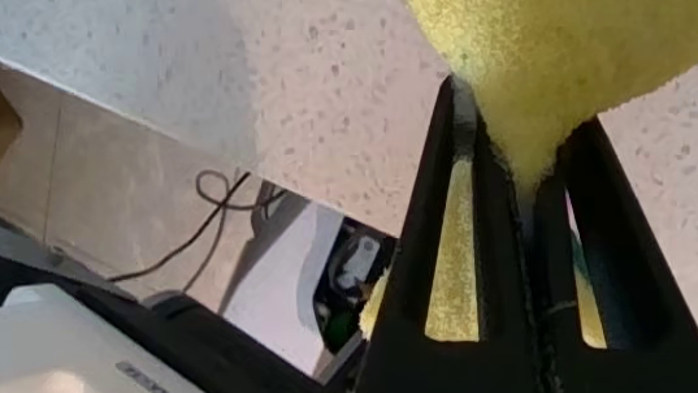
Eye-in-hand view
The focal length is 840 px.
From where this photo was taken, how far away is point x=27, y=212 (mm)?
About 1729 millimetres.
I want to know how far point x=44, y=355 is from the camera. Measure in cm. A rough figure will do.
About 40 centimetres.
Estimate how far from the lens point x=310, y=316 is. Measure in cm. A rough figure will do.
About 115 centimetres.
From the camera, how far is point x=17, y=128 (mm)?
About 1684 millimetres.
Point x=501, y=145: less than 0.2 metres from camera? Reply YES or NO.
YES.
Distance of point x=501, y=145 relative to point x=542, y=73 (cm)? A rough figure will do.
About 1 centimetre.
